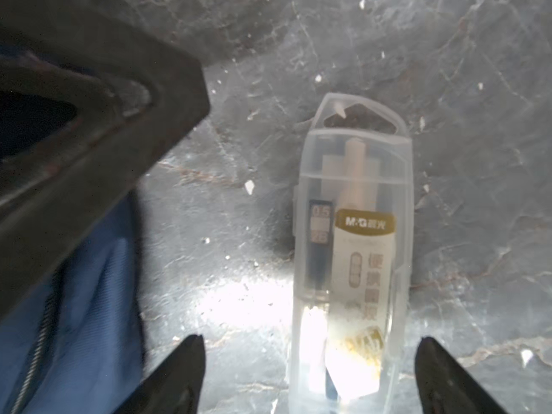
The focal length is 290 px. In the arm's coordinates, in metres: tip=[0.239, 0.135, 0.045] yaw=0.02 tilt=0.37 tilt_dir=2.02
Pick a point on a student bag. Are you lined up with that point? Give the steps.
Student bag: pixel (90, 306)
Spot straight below the gripper: (323, 292)
Error right in the image ≈ -0.100 m
Error up in the image ≈ -0.003 m
Image right, in the arm's axes = (cos(yaw), sin(yaw)) = (cos(0.02), sin(0.02)) = (1.000, 0.020)
Image up, in the arm's axes = (-sin(yaw), cos(yaw)) = (-0.020, 1.000)
Move = error right × image right + error up × image up = -0.100 × (1.000, 0.020) + (-0.003) × (-0.020, 1.000) = (-0.100, -0.005) m
Goal = tip + move = (0.239, 0.135) + (-0.100, -0.005) = (0.139, 0.130) m
Length of the move = √((-0.100)² + (-0.005)²) = 0.100 m
Lined up (within 0.02 m)? 0.100 ≥ 0.02, so no
